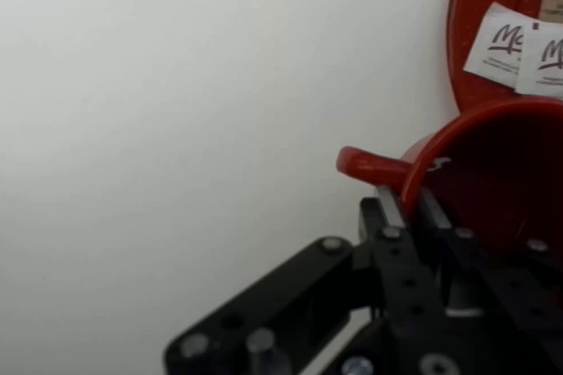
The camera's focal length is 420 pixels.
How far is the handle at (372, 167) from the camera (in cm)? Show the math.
Real span ≈ 1.2 cm
Edges: (368, 183), (376, 154)
Span in pixels = sqrt((376 - 368)^2 + (183 - 154)^2) = 30 px
Distance from the camera = focal length * real span / span in pixels = 420 * 1.2 / 30 = 16.8 cm
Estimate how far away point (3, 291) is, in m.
0.35
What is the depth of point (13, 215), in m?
0.33
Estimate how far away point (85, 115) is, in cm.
30.9
